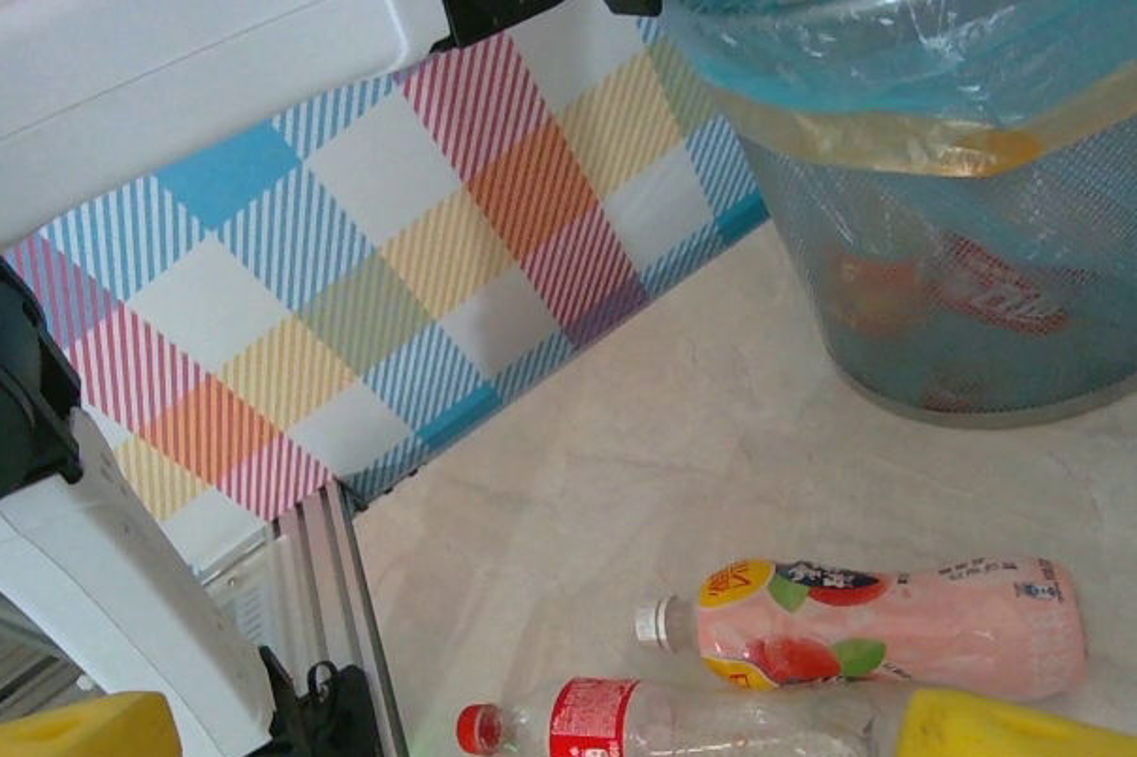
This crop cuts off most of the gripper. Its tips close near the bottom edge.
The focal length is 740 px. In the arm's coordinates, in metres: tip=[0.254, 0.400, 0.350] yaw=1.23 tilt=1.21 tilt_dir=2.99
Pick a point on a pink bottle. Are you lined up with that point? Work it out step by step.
Pink bottle: pixel (874, 629)
Spot straight below the gripper: below the picture
Offset right in the picture ~ 0.041 m
Offset up in the picture ~ 0.129 m
Picture right, in the arm's axes = (cos(yaw), sin(yaw)) = (cos(1.23), sin(1.23)) = (0.334, 0.942)
Picture up, in the arm's axes = (-sin(yaw), cos(yaw)) = (-0.942, 0.334)
Move = offset right * picture right + offset up * picture up = 0.041 * (0.334, 0.942) + 0.129 * (-0.942, 0.334) = (-0.108, 0.082) m
New position = tip + move = (0.254, 0.400) + (-0.108, 0.082) = (0.146, 0.482) m
Length of the move = sqrt((-0.108)**2 + 0.082**2) = 0.136 m
Lined up (within 0.02 m)? 0.136 >= 0.02, so no
